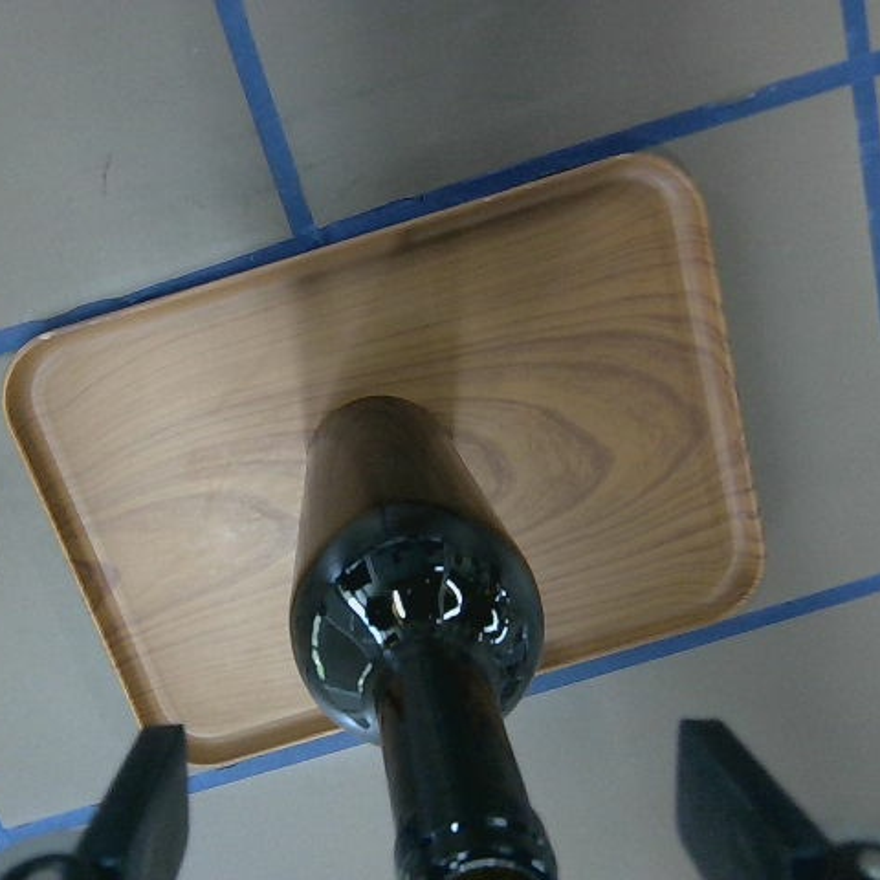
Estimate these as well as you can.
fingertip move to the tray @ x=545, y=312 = 67 millimeters to the right, then 90 millimeters up, then 225 millimeters forward
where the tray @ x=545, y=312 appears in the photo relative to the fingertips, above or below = above
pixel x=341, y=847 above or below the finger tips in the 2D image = below
